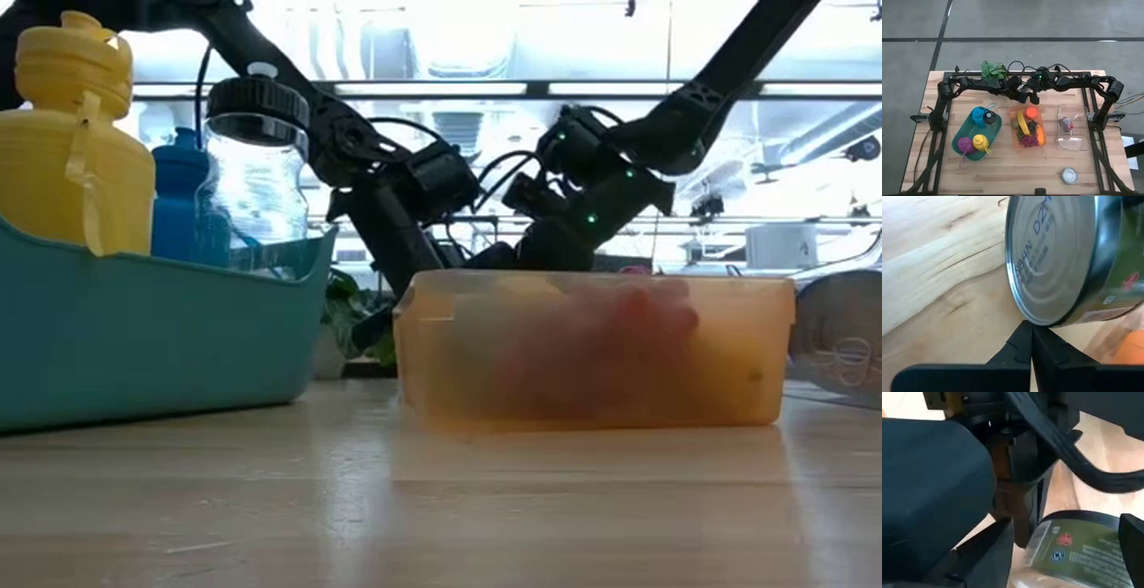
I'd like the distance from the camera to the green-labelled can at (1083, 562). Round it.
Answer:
5 in
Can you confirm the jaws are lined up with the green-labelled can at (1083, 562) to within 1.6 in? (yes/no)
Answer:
Yes
